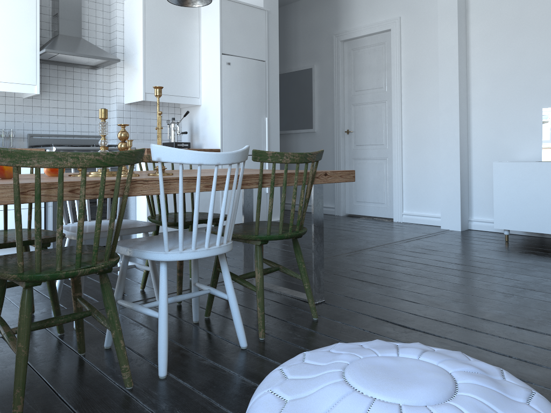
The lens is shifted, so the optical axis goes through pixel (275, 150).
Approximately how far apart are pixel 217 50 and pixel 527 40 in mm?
3055

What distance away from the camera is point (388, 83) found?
5907mm

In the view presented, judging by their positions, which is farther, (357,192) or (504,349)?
(357,192)

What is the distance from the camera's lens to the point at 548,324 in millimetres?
2206

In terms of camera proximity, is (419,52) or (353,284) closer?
(353,284)

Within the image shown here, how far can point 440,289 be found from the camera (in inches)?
110

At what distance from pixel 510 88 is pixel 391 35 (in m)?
1.58

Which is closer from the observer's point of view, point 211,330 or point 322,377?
point 322,377

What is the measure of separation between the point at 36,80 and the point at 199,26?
1.66 m

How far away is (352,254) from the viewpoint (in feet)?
12.6

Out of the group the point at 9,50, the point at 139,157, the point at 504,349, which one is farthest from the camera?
the point at 9,50

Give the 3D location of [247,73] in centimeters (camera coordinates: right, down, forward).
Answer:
(-29, -78, 481)

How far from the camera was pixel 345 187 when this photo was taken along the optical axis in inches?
251

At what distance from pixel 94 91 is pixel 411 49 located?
357cm

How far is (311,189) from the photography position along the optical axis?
232 centimetres

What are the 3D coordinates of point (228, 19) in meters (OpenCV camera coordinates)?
(-0.47, -1.29, 4.69)

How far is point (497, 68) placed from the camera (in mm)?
4880

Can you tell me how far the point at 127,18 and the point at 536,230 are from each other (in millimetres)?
4226

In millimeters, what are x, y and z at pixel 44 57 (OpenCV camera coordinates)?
(-2046, -817, 4195)

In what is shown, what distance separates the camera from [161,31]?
454cm

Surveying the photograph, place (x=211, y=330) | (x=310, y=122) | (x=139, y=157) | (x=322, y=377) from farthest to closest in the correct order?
(x=310, y=122)
(x=211, y=330)
(x=139, y=157)
(x=322, y=377)

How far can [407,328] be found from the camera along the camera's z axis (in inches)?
85.9

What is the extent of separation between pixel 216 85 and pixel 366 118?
2.32m
